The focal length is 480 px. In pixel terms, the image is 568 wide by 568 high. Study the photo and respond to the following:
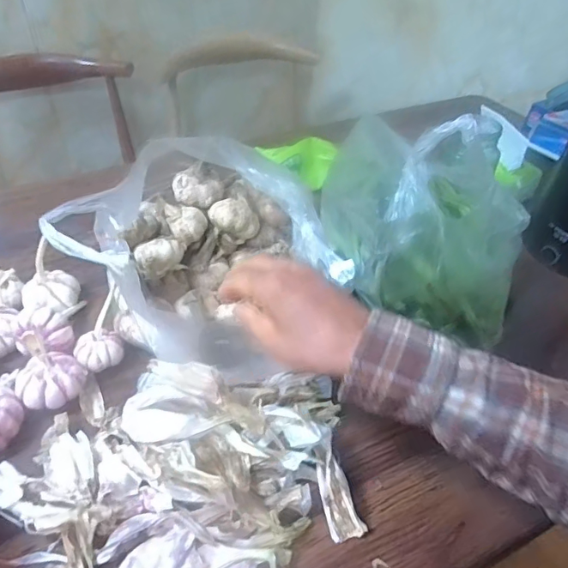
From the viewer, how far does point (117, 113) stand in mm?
1242

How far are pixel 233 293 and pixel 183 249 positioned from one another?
161 millimetres

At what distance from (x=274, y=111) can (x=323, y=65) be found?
0.20 m

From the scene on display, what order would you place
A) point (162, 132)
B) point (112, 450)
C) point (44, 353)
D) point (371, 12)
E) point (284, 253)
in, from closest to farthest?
point (112, 450) → point (44, 353) → point (284, 253) → point (371, 12) → point (162, 132)

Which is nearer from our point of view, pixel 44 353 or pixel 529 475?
pixel 529 475

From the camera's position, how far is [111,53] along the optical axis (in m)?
1.24

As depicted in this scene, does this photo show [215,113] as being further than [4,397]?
Yes

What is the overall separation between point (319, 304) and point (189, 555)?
199 mm

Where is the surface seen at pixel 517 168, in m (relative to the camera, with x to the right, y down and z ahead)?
(0.331, -0.164, 0.686)

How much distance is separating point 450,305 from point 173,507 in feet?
0.84

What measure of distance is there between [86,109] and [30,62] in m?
0.24

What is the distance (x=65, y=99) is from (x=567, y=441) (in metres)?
1.33

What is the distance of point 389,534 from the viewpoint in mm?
375

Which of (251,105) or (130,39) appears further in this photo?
(251,105)

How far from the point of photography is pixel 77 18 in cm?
115.9

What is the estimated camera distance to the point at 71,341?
0.47 m

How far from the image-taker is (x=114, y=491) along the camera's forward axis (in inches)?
14.19

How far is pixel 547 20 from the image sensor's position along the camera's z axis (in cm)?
88.4

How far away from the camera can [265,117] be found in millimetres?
1510

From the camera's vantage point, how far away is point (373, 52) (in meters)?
1.29

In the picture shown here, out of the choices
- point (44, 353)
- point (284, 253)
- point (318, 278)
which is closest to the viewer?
point (318, 278)

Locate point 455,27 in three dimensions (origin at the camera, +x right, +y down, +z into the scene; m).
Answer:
(0.374, -0.562, 1.057)

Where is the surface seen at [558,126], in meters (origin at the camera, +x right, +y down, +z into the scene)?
(0.427, -0.245, 0.754)
